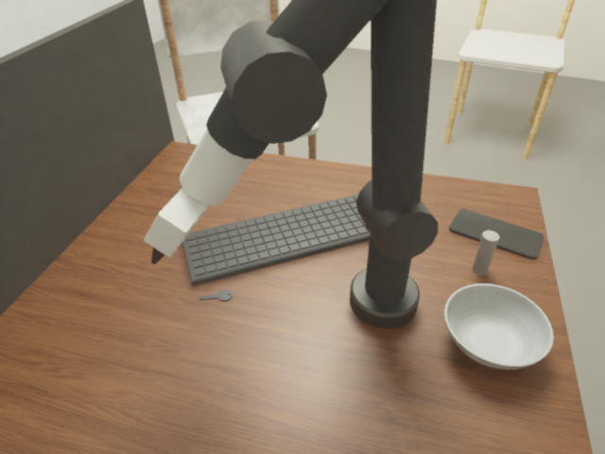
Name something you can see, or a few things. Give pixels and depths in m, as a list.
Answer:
- cylinder [485, 253]: 0.751 m
- bowl [498, 326]: 0.693 m

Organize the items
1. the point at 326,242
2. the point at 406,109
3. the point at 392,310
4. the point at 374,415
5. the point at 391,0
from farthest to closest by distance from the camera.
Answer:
1. the point at 326,242
2. the point at 392,310
3. the point at 374,415
4. the point at 406,109
5. the point at 391,0

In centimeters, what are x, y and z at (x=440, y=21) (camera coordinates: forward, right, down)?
(314.0, 94.5, -141.3)

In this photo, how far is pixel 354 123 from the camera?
2557mm

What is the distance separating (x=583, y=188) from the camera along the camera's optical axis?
6.694 feet

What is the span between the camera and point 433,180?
1.006m

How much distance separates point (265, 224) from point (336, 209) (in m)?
0.144

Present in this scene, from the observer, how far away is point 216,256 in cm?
80.5

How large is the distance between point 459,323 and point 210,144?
469 millimetres

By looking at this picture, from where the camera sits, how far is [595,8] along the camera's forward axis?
2740 mm

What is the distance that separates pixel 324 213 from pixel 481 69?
107.80 inches

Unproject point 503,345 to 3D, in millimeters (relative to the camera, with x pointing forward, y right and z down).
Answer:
(668, 294, 173)

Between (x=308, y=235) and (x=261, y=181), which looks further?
(x=261, y=181)

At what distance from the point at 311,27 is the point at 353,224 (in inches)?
20.36

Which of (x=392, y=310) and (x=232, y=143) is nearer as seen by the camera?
(x=232, y=143)

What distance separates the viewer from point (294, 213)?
896 mm

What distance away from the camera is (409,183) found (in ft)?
1.811

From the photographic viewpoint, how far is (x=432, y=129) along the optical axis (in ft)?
8.169
